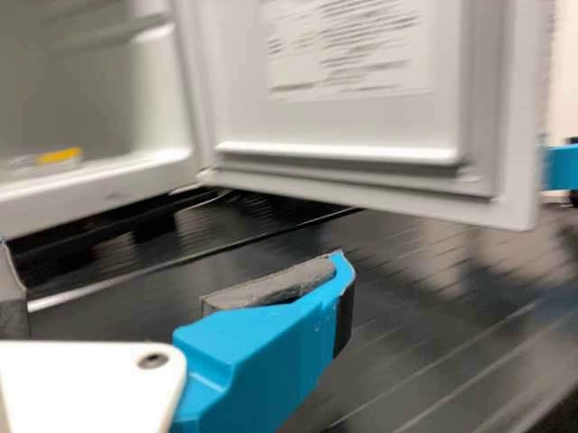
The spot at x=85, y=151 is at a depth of 58 cm.
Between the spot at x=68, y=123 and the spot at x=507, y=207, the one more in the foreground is the spot at x=507, y=207.
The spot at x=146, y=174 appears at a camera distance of 42 cm.
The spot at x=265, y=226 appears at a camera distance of 41 cm.
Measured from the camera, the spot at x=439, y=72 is 25 cm away.
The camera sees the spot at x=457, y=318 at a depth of 23 cm.
